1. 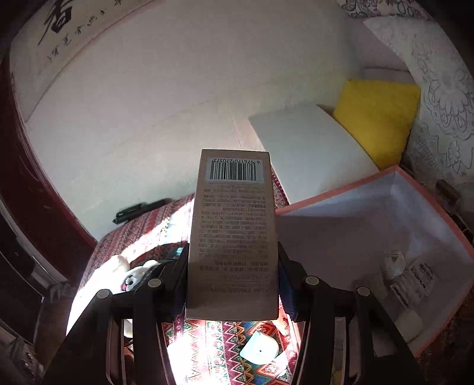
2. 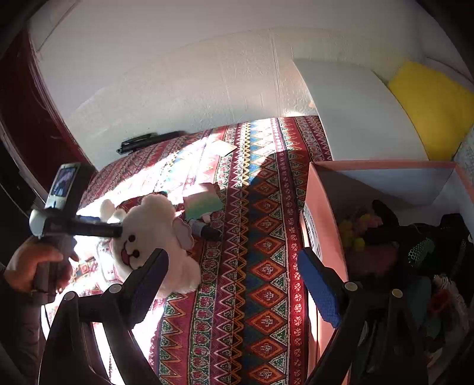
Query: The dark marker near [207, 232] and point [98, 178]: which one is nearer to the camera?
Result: Should be the dark marker near [207, 232].
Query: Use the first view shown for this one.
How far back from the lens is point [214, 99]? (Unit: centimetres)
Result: That's 60.1 centimetres.
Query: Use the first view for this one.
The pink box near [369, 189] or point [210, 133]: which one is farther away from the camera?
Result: Point [210, 133] is the more distant one.
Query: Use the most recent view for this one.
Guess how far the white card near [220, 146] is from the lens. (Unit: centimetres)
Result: I'd estimate 48.2 centimetres.
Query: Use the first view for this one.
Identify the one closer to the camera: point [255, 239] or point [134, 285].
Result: Point [255, 239] is closest.
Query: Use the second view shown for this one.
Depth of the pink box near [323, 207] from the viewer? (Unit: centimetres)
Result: Estimated at 15.7 centimetres.
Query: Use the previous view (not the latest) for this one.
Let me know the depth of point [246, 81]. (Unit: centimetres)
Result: Roughly 57.3 centimetres from the viewpoint.
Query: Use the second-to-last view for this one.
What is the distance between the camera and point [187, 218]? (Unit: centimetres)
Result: I'd say 59.9 centimetres.
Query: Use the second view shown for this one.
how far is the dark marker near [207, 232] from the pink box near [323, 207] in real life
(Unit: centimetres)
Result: Somewhere around 20.2 centimetres.
